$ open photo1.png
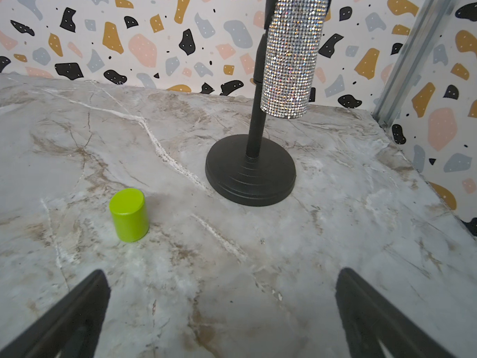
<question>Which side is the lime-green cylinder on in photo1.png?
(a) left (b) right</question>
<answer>a</answer>
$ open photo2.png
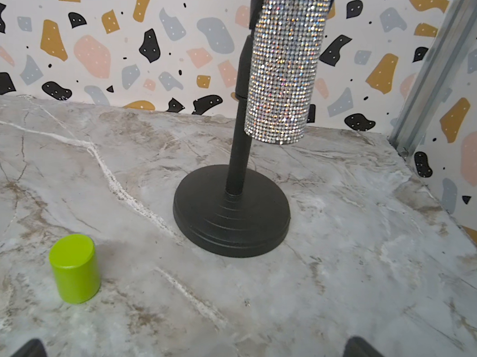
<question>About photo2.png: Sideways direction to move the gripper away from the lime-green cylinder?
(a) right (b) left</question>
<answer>a</answer>
